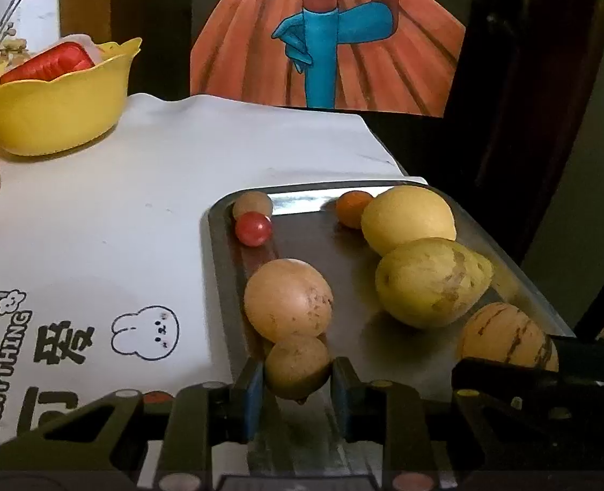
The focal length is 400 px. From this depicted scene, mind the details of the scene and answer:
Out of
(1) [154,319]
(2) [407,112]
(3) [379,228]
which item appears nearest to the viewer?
(1) [154,319]

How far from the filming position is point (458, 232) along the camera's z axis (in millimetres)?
302

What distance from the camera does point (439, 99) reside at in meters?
0.882

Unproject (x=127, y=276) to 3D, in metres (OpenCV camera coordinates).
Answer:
(-0.114, 0.019, 0.242)

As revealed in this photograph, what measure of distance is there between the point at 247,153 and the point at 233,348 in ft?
0.846

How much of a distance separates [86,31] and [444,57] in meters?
0.743

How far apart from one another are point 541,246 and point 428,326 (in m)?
0.731

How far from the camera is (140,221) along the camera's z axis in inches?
11.50

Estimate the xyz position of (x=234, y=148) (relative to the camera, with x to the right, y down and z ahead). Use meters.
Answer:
(-0.072, -0.105, 0.414)

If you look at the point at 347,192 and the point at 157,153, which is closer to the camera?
the point at 347,192

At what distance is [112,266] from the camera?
248mm

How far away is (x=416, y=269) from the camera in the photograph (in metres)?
0.199

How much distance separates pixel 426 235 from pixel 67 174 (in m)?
0.333

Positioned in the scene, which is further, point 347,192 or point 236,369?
point 347,192

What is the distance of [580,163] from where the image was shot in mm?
640

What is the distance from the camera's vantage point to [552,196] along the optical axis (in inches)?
28.57

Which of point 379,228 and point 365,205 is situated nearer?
point 379,228

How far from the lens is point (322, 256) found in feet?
0.906

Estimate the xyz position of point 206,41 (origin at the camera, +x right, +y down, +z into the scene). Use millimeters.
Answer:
(-183, -402, 691)

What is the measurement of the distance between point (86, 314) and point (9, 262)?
0.094 metres

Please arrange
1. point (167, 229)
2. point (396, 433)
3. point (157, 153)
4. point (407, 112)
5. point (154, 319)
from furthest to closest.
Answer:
point (407, 112)
point (157, 153)
point (167, 229)
point (154, 319)
point (396, 433)

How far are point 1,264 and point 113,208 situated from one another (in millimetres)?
105

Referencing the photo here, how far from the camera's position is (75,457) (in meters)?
0.059
